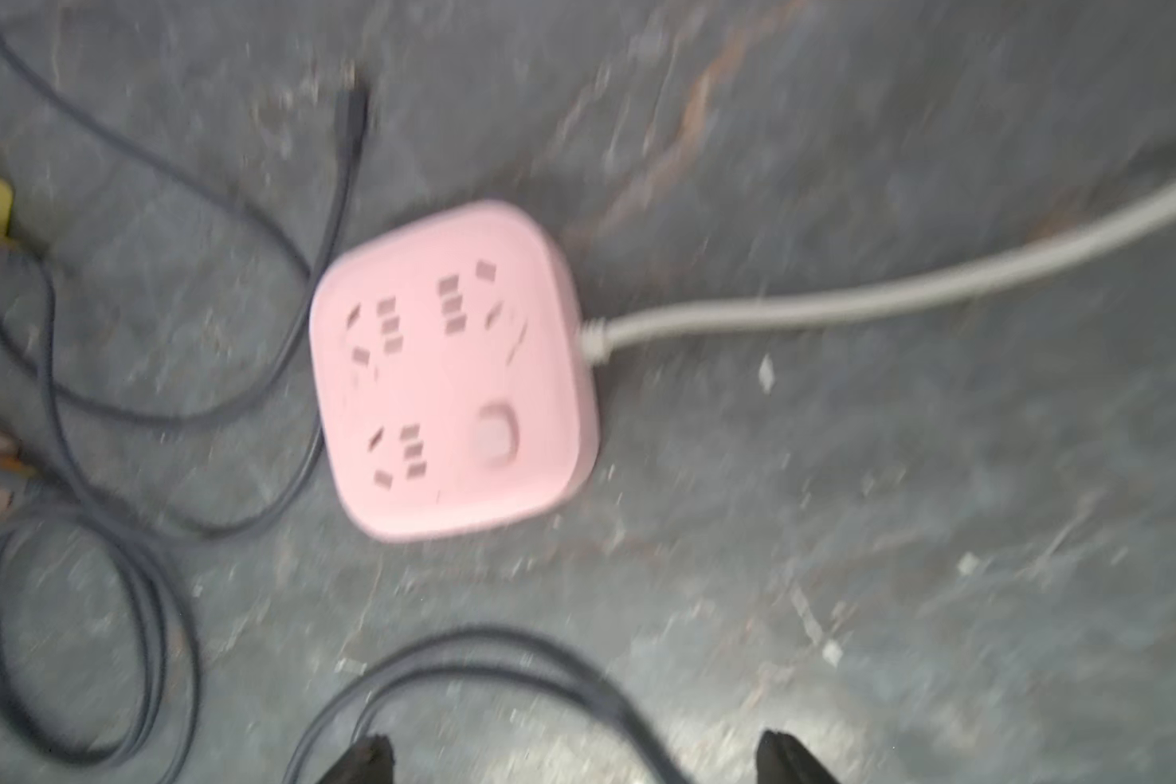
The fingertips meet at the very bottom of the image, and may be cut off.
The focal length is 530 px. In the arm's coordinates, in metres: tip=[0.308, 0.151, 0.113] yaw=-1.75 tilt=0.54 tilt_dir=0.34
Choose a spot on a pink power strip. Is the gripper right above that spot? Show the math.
Pink power strip: at (459, 370)
Where the gripper would land: (662, 607)
Offset right in the image ≈ -0.064 m
Offset up in the image ≈ 0.078 m
Image right, in the arm's axes = (cos(yaw), sin(yaw)) = (cos(-1.75), sin(-1.75)) = (-0.178, -0.984)
Image up, in the arm's axes = (-sin(yaw), cos(yaw)) = (0.984, -0.178)
Move = offset right × image right + offset up × image up = -0.064 × (-0.178, -0.984) + 0.078 × (0.984, -0.178) = (0.088, 0.049) m
Goal = tip + move = (0.308, 0.151) + (0.088, 0.049) = (0.396, 0.200) m
Length of the move = √(0.088² + 0.049²) = 0.101 m
Lined up (within 0.02 m)? 0.101 ≥ 0.02, so no
